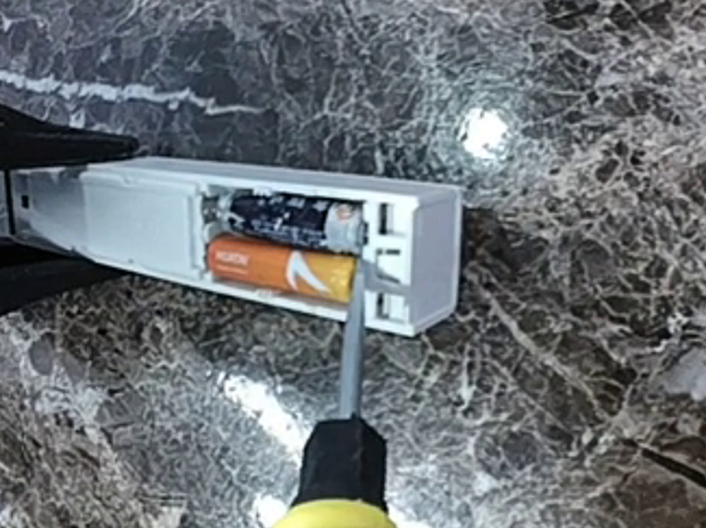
Question: Please report the distance between the lens and the point at (363,96). In millimeters, please.
Answer: 191 mm from the camera.

Question: Please report the distance between the lens and the point at (216,7). In millimeters, please.
Answer: 227 mm from the camera.

Question: Please report the distance between the lens and the point at (220,444). In millimeters, please.
Answer: 200 mm from the camera.

